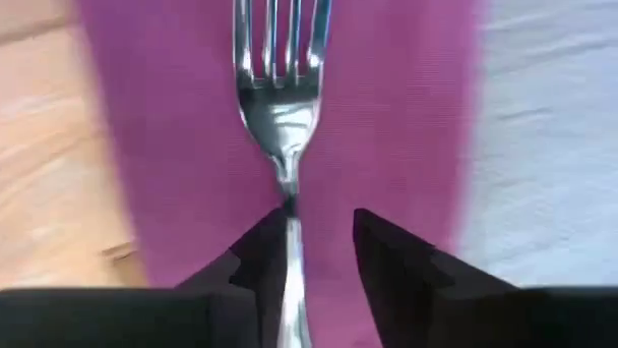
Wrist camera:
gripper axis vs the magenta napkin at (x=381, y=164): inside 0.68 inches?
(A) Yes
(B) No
B
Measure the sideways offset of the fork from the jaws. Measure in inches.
Left: 0.6 inches.
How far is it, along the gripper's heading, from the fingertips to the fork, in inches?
0.7 inches.
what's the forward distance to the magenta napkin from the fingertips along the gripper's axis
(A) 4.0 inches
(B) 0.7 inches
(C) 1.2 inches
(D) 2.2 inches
C
